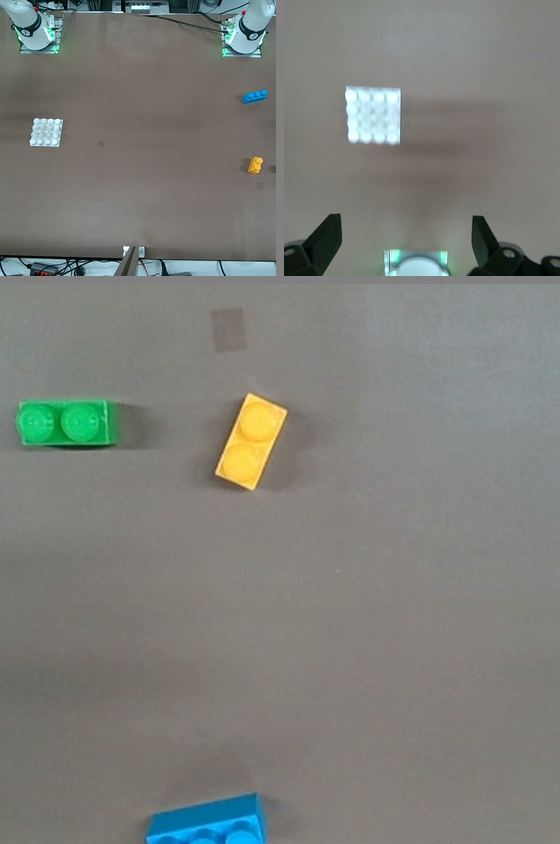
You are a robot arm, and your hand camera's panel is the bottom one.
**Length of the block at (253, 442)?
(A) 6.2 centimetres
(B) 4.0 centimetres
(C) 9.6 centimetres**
(A)

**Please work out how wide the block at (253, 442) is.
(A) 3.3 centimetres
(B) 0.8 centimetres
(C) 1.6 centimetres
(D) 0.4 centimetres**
(A)

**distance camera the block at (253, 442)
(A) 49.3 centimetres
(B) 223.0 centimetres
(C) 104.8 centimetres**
(A)

